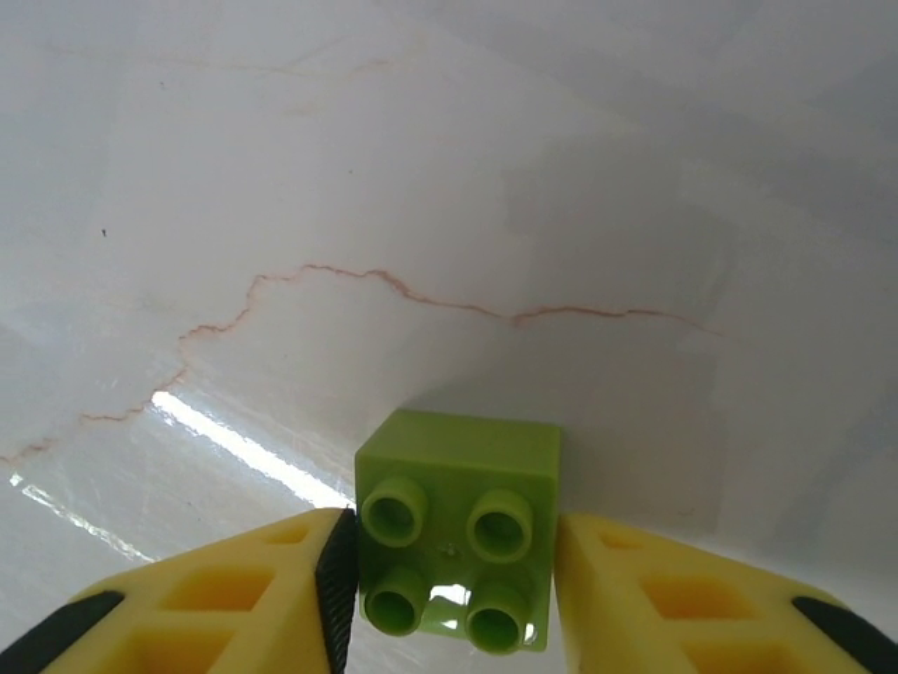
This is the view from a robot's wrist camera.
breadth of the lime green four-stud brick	1.2 in
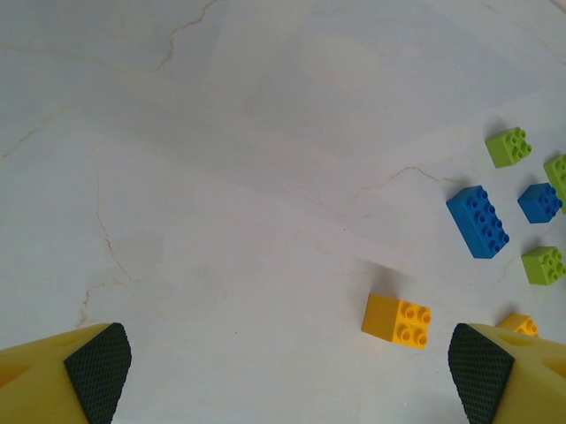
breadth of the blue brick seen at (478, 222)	1.4 in
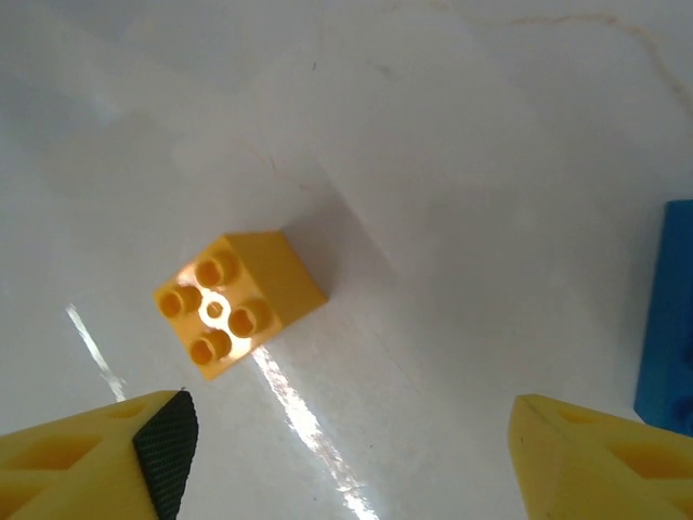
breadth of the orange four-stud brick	1.2 in
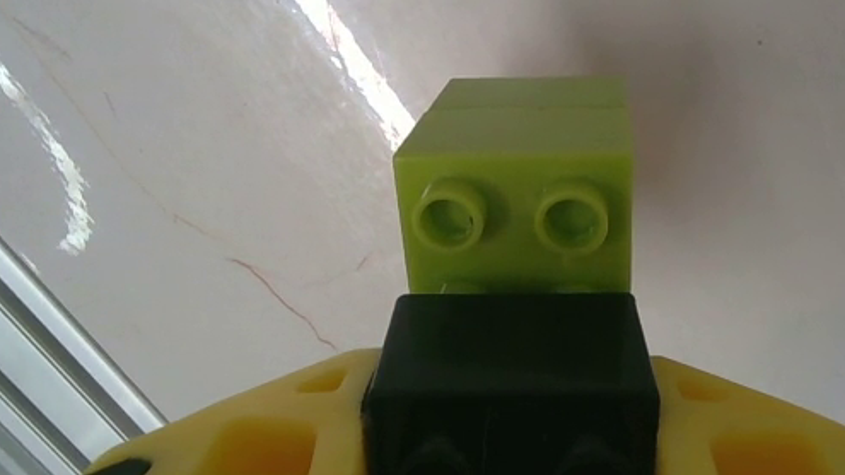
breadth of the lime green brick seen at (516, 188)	1.2 in
